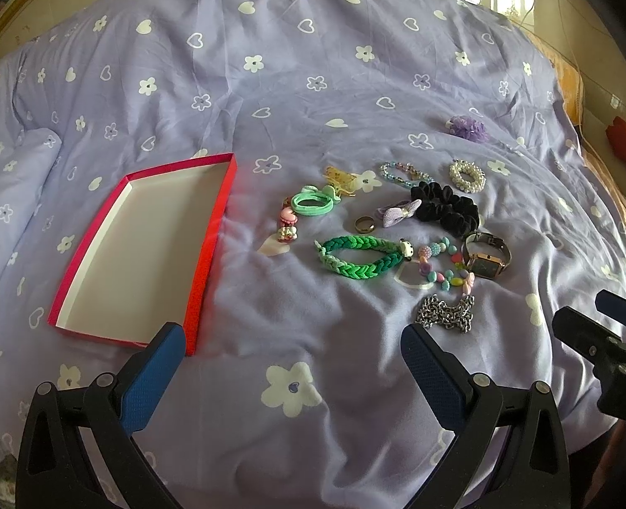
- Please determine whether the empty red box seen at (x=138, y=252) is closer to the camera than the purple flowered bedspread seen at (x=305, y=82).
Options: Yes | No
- Yes
